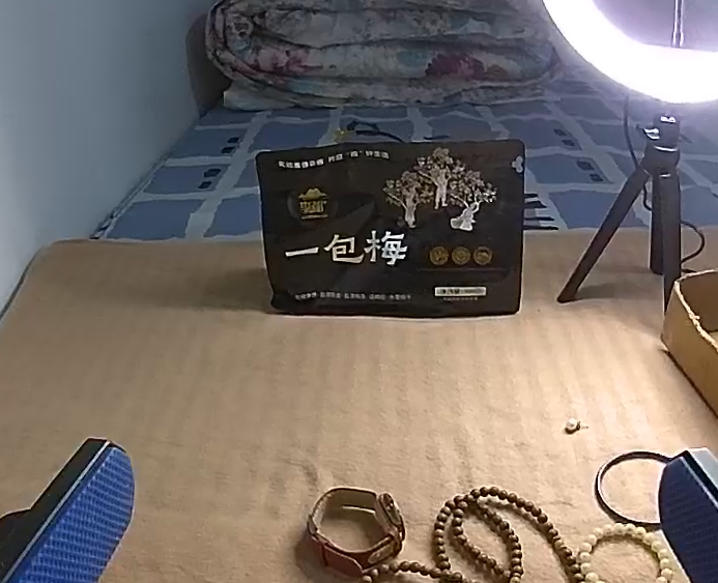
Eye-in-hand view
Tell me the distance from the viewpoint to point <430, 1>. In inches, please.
About 44.6 in.
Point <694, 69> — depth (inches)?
About 17.9 in.
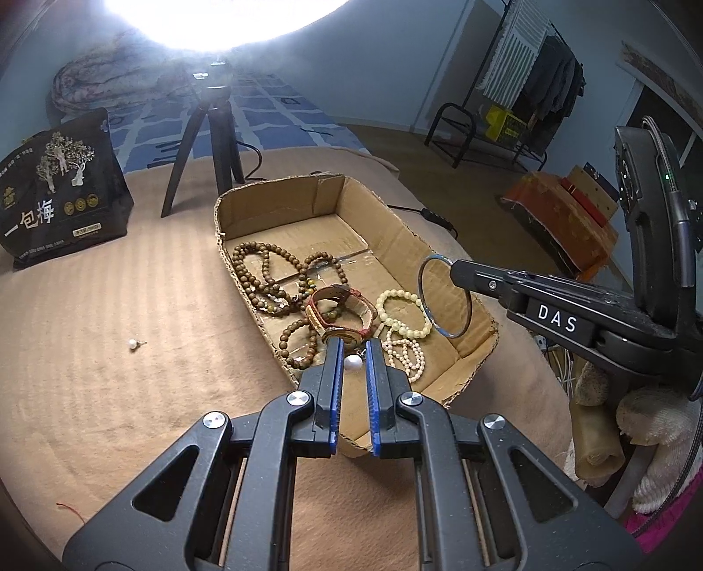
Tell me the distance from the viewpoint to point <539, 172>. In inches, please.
About 50.6 in.
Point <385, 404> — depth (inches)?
About 3.0 in.
